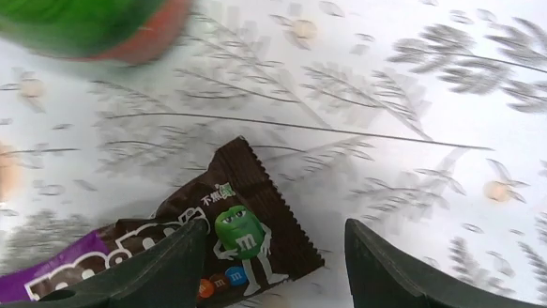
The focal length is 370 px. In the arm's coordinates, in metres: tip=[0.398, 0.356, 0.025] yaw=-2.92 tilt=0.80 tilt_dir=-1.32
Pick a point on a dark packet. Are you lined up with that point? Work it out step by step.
Dark packet: pixel (260, 248)
Spot straight below the gripper: (274, 229)
Error right in the picture ~ -0.006 m
Error up in the picture ~ -0.007 m
Picture right, in the arm's axes = (cos(yaw), sin(yaw)) = (cos(-2.92), sin(-2.92)) = (-0.976, -0.220)
Picture up, in the arm's axes = (-sin(yaw), cos(yaw)) = (0.220, -0.976)
Move = error right * picture right + error up * picture up = -0.006 * (-0.976, -0.220) + (-0.007) * (0.220, -0.976) = (0.004, 0.008) m
New position = tip + move = (0.398, 0.356) + (0.004, 0.008) = (0.402, 0.364) m
Length of the move = sqrt(0.004**2 + 0.008**2) = 0.009 m
Lined up (within 0.02 m)? 0.009 < 0.02, so yes
